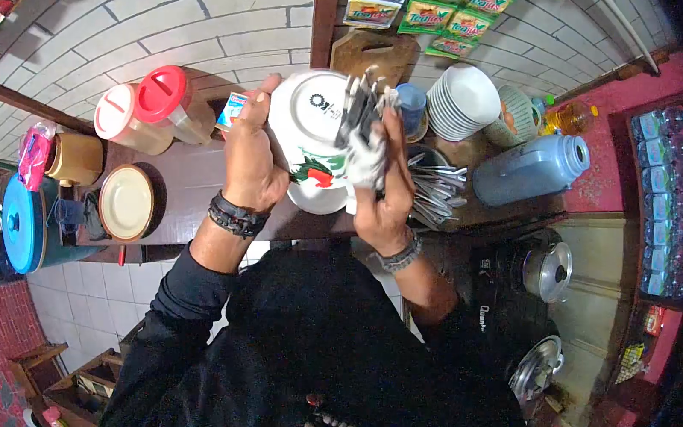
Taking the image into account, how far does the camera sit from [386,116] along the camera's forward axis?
26.7 centimetres

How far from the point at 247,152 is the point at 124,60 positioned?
414mm

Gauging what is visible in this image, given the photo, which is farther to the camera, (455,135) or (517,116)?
(517,116)

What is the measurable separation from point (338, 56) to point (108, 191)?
27.27 inches

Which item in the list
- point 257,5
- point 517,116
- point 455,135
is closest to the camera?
point 257,5

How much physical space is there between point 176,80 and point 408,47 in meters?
0.457

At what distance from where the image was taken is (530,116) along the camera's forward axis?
2.069ft

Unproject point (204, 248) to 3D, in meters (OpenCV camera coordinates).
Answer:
(-0.153, 0.040, 0.263)

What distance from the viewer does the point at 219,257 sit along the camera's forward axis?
0.276m

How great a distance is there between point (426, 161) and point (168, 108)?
0.583m

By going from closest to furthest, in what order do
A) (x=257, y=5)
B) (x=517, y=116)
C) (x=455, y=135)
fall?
(x=257, y=5) → (x=455, y=135) → (x=517, y=116)

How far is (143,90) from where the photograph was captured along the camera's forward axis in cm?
36.8

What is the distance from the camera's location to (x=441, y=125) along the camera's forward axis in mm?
595

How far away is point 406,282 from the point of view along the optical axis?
36.7cm

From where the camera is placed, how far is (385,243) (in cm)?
33.1

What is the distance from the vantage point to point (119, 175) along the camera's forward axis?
0.525 metres

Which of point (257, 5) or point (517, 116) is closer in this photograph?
point (257, 5)

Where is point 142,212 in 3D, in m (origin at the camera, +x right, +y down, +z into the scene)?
(-0.521, 0.000, 0.547)

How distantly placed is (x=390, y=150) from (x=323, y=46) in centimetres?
28.9

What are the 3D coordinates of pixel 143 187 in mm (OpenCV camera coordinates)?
(-521, -69, 547)

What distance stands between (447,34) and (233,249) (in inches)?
17.71

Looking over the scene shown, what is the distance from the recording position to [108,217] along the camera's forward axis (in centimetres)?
51.6
